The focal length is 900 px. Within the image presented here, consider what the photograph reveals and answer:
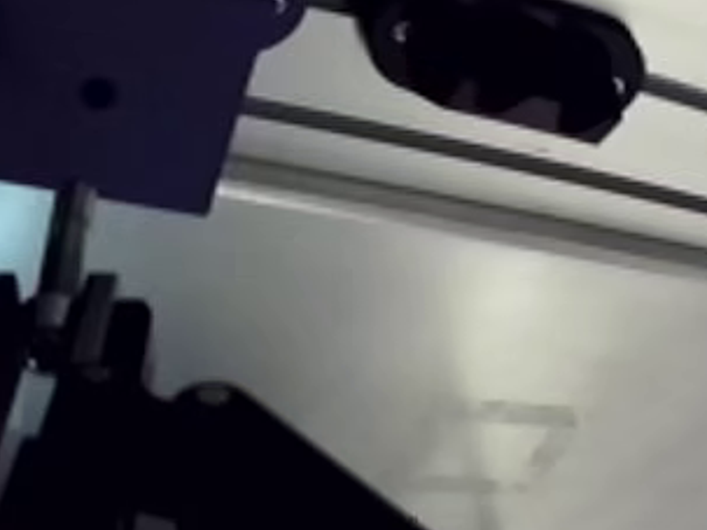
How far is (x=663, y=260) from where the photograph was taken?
386mm

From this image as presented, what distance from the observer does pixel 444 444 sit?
480 mm

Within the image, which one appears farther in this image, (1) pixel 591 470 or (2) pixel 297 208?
(1) pixel 591 470

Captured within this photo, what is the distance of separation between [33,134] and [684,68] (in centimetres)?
23.2

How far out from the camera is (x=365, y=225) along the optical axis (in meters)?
0.35

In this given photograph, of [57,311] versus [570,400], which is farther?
[570,400]

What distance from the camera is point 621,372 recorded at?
1.454 ft

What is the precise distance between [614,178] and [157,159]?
0.674ft

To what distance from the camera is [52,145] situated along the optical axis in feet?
0.75

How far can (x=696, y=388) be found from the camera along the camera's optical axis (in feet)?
1.53

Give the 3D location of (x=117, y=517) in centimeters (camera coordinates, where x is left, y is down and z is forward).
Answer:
(2.7, 3.0, 10.0)

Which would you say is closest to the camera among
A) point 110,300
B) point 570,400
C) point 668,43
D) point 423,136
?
point 110,300

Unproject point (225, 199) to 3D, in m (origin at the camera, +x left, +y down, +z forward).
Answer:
(0.048, -0.024, 0.333)

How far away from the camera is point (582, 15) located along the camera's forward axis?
0.951 ft

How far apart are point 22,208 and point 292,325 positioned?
5.10 inches

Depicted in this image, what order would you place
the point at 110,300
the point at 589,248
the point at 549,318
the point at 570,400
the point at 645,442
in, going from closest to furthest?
the point at 110,300, the point at 589,248, the point at 549,318, the point at 570,400, the point at 645,442

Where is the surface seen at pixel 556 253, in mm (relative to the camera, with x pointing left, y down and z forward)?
(-86, -4, 370)

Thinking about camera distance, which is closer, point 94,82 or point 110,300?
point 110,300

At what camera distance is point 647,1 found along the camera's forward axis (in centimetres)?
29.2

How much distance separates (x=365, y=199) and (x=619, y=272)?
0.12 metres

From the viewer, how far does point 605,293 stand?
393 millimetres

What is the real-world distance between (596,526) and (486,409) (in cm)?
19.9

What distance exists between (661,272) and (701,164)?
0.06 meters
